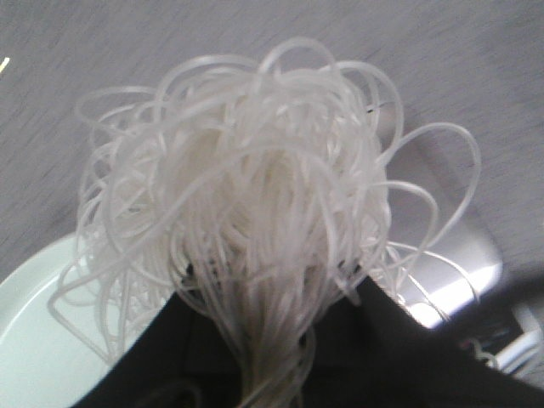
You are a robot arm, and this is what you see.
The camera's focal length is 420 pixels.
What depth would a depth sensor at the camera report for the spot at pixel <170, 134>? Answer: 14.6 cm
How far off is the spot at pixel <450, 308> from whoever took this picture? Answer: 27.5 cm
Determine whether the spot at pixel <3, 297> is positioned at a distance of less than 13 cm from the camera. True or false? Answer: False
